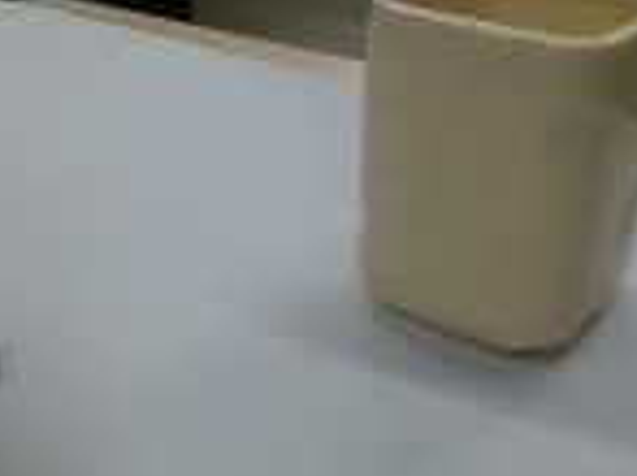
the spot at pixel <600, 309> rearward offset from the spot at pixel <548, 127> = 2.6 inches
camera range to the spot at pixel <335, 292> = 13.7 inches
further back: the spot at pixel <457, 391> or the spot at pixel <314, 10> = The spot at pixel <314, 10>
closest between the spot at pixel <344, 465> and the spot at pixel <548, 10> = The spot at pixel <344, 465>
